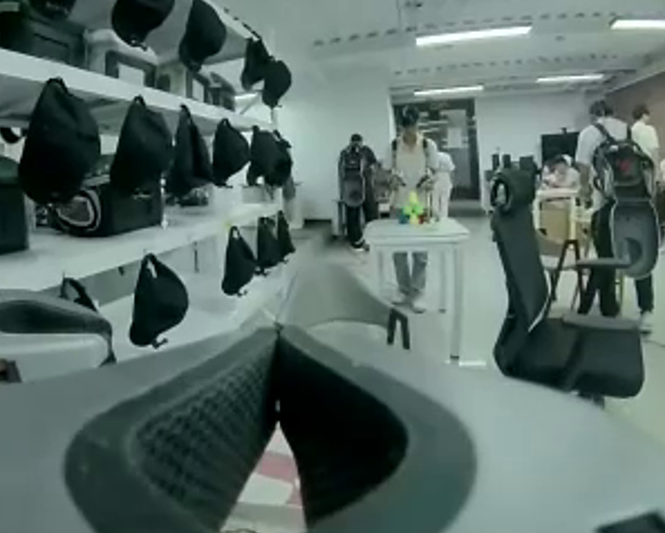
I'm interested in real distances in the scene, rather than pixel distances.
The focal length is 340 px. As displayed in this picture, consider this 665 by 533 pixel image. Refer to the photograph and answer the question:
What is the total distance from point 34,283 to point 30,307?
0.44m

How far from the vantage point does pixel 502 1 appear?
262.8cm

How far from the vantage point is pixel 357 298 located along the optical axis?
151.4 cm

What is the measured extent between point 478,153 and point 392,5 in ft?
8.41

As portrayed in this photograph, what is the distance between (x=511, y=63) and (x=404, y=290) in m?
3.56

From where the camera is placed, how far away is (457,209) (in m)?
4.96

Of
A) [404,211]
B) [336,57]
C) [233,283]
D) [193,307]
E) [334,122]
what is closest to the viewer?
[233,283]

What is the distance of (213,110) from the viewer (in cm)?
105.3

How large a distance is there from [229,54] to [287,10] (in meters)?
1.92

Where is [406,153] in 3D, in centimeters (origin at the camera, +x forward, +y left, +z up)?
(261.2, -61.4, 88.0)

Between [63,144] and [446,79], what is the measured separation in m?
4.80

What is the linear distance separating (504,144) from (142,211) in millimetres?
4942

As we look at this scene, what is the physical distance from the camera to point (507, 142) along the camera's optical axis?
447.0cm

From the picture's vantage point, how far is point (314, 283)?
58.66 inches

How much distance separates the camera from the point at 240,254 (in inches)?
48.44

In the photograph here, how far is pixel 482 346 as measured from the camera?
2253mm

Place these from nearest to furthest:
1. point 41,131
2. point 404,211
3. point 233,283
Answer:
point 41,131
point 233,283
point 404,211

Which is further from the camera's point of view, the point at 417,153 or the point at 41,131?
the point at 417,153

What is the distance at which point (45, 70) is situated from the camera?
0.44 meters

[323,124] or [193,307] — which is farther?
[323,124]

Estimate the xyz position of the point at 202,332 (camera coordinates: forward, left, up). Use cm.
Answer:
(119.1, 45.5, -25.3)

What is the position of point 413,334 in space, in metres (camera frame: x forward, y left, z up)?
(2.521, -0.576, -0.498)

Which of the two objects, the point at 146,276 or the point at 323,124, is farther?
the point at 323,124
